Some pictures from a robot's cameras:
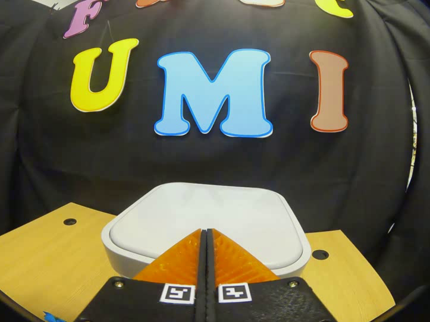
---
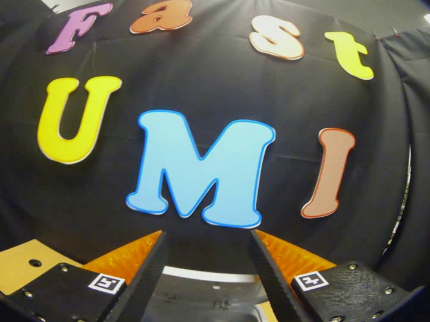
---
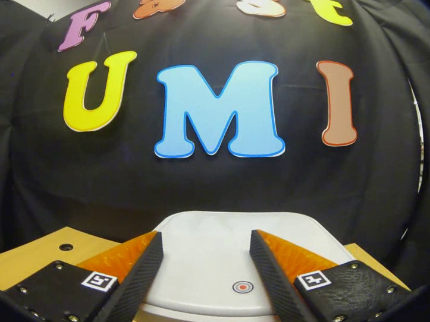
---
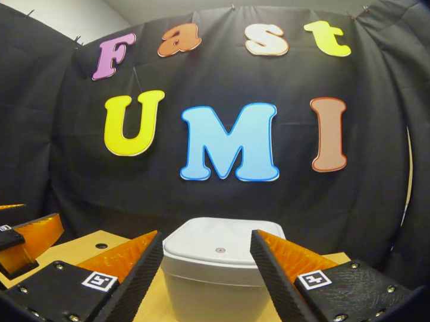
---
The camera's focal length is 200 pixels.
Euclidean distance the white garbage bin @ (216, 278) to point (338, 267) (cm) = 19
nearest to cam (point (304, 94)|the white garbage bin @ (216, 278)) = white garbage bin @ (216, 278)
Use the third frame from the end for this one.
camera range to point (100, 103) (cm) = 44
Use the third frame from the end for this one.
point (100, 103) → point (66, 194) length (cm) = 33
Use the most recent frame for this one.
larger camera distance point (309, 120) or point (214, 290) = point (309, 120)
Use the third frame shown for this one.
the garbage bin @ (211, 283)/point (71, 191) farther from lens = point (71, 191)
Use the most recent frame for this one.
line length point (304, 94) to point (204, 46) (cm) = 49
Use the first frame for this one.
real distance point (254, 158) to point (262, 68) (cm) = 30
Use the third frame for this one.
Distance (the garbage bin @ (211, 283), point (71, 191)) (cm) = 67
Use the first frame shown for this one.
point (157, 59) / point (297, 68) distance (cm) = 43
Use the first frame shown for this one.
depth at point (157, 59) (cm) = 50
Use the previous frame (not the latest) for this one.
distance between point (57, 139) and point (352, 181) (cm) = 103
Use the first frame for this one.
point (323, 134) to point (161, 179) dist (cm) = 53
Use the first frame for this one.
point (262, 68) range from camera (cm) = 46
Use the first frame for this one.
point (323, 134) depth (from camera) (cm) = 50
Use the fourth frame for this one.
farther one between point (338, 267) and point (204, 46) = point (204, 46)
